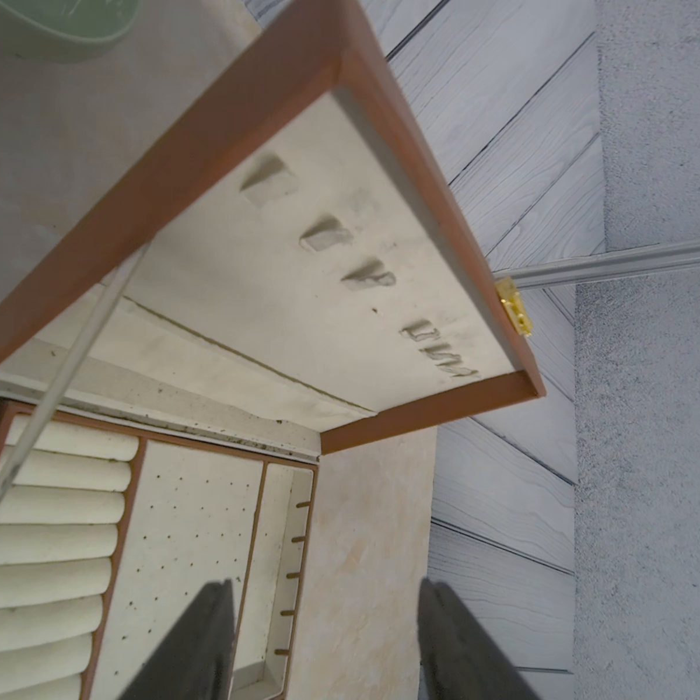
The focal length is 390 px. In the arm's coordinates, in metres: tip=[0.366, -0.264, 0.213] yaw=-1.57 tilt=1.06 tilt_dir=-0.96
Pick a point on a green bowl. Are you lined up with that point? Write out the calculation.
Green bowl: at (46, 30)
Spot straight below the gripper: (67, 506)
Error right in the picture ≈ -0.016 m
Error up in the picture ≈ 0.186 m
Picture right, in the arm's axes = (cos(yaw), sin(yaw)) = (cos(-1.57), sin(-1.57)) = (0.001, -1.000)
Picture up, in the arm's axes = (-sin(yaw), cos(yaw)) = (1.000, 0.001)
Move = error right · picture right + error up · picture up = -0.016 · (0.001, -1.000) + 0.186 · (1.000, 0.001) = (0.186, 0.016) m
New position = tip + move = (0.366, -0.264) + (0.186, 0.016) = (0.552, -0.248) m
Distance to move = √(0.186² + 0.016²) = 0.187 m
Lined up (within 0.02 m)? 0.187 ≥ 0.02, so no
